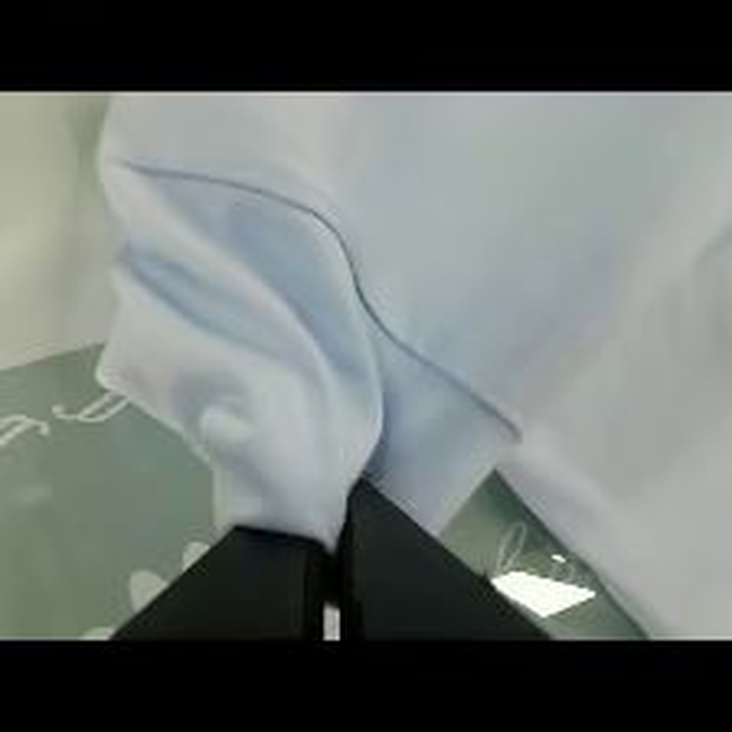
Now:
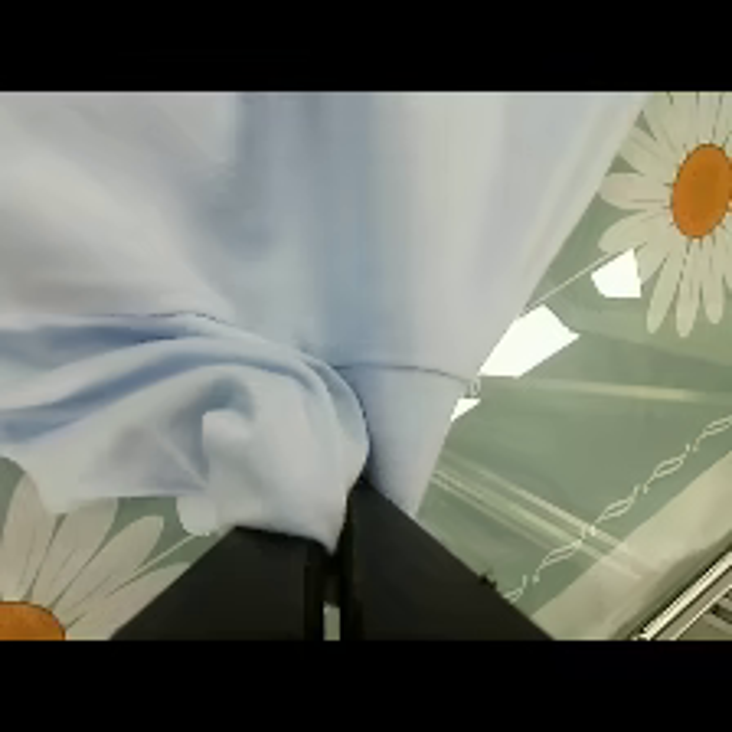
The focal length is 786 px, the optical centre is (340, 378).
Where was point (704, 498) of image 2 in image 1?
out of view
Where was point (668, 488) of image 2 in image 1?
out of view
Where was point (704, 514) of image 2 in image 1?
out of view
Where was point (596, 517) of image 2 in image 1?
out of view
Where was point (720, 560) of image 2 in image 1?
out of view
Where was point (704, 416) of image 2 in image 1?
out of view
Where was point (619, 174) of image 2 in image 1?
out of view
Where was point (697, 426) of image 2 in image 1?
out of view
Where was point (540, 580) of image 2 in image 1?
out of view
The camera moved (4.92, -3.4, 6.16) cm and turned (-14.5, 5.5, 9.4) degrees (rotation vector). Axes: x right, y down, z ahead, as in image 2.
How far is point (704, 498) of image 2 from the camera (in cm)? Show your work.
Match in image 1: out of view, so can't triangulate
Depth by eye ≈ 38.5 cm
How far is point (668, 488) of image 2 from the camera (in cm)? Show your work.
Match in image 1: out of view, so can't triangulate
Depth by eye ≈ 36.9 cm
